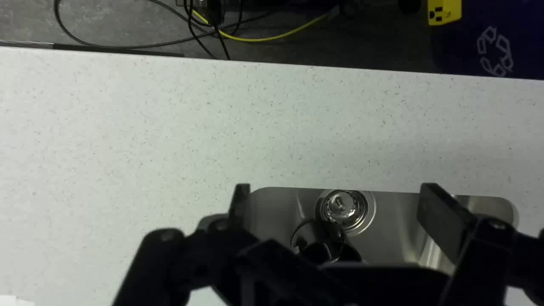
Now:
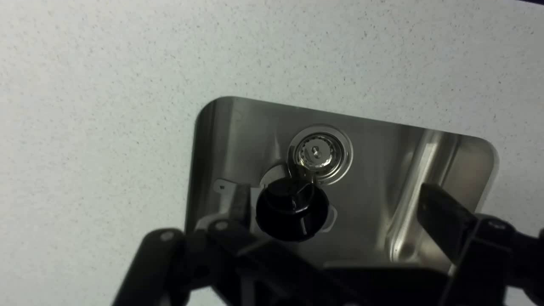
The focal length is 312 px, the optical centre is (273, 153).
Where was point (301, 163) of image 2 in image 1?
[328, 216]
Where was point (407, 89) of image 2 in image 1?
[426, 164]
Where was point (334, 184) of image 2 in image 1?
[360, 234]
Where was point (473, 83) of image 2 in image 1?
[486, 152]
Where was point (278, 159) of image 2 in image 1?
[304, 218]
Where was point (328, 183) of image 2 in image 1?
[355, 234]
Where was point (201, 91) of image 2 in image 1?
hidden
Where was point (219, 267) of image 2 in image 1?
on the gripper
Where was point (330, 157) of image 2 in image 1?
[353, 207]
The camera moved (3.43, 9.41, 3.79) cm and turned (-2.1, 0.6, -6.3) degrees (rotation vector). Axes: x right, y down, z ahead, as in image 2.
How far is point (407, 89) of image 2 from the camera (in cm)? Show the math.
Same point in image 1: (426, 164)
Lens distortion: small
Corrected for the turn = (426, 164) rotated by (2.1, -0.6, 6.3) degrees = (420, 169)
Disparity in y = 169 − 89 = 80 px
Pixels from centre = 169 − 153 = 16 px
Depth = (focal length × move down − pixels from centre × move ahead) ÷ disparity = (312 × 9.41 − 16 × 3.79) ÷ 80 = (2935.92 − 60.64) ÷ 80 = 2875.28 ÷ 80 = 35.9 cm
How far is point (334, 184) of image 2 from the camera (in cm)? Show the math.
Same point in image 1: (360, 234)
Lens distortion: small
Corrected for the turn = (360, 234) rotated by (2.1, -0.6, 6.3) degrees = (347, 230)
Disparity in y = 230 − 184 = 46 px
Pixels from centre = 230 − 153 = 77 px
Depth = (focal length × move down − pixels from centre × move ahead) ÷ disparity = (312 × 9.41 − 77 × 3.79) ÷ 46 = (2935.92 − 291.83) ÷ 46 = 2644.09 ÷ 46 = 57.5 cm
